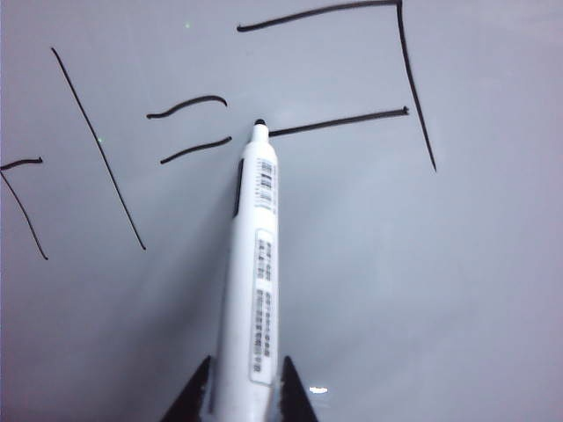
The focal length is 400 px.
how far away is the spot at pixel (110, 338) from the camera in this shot Maybe 11.0 in.
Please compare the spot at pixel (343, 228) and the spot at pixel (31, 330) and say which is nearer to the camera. the spot at pixel (343, 228)
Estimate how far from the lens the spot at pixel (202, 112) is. Around 6.9 in.
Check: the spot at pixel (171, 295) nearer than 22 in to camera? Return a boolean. true
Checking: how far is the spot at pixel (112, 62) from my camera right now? Its depth is about 6.8 in.
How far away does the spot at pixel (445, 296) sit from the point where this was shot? Depth: 7.6 in.
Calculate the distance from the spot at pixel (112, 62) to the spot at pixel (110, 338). Close to 7.5 in.
